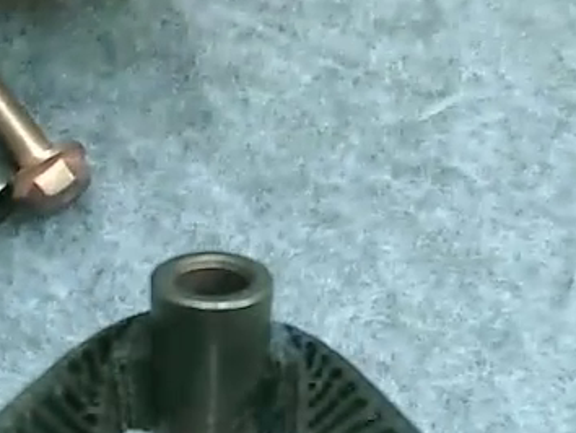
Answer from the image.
**Question:** Which is nearer in depth, pixel (54, 56) or pixel (226, 331)?
**Answer:** The closer one is pixel (226, 331).

**Question:** what depth is pixel (98, 65) at
Roughly is fine.
**Answer:** That's 18 cm.

**Question:** Find the distance between pixel (117, 51) and the camera. Roughly is fine.
**Answer:** 19 cm or so.

**Question:** Say the depth of pixel (303, 378). Roughly is fine.
**Answer:** Its depth is about 11 cm.

**Question:** Guess how far pixel (100, 140) is from the lens. Roughly is fine.
**Answer:** I'd say 18 cm.

**Question:** How far away does pixel (560, 204) sit from the point where this was shot? Roughly is fine.
**Answer:** Close to 19 cm.

